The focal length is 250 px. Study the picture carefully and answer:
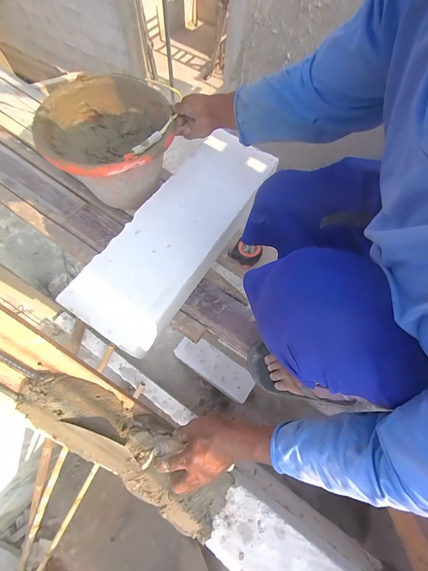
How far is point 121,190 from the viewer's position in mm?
575

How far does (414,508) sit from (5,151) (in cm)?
100.8

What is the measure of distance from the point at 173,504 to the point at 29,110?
39.06 inches

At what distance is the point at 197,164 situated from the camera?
633 mm

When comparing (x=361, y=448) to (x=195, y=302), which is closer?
(x=361, y=448)

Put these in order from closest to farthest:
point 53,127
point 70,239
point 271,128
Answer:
point 271,128 → point 53,127 → point 70,239

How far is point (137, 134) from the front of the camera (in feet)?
2.03

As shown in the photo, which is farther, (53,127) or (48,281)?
(48,281)

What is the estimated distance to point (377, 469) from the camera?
0.25 meters

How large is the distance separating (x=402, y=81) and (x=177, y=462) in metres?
0.50

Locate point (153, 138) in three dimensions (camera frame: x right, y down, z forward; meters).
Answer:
(-0.125, -0.306, 0.527)

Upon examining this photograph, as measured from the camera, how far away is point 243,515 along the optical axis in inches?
15.79

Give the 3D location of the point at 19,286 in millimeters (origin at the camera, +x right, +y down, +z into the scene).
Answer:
(-1014, 8, 1319)

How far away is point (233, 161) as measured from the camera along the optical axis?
25.75 inches

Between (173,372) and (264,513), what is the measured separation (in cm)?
151.3

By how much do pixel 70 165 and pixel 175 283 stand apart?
292 mm

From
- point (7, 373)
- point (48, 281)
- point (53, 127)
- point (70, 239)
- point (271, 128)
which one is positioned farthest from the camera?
point (48, 281)

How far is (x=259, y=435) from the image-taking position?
35.3cm

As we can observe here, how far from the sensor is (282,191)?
0.45m

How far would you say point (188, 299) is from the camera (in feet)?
1.98

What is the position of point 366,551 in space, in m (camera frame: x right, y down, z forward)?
(0.462, 0.809, 0.766)

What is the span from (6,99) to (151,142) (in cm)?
52.3

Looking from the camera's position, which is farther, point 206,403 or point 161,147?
point 206,403
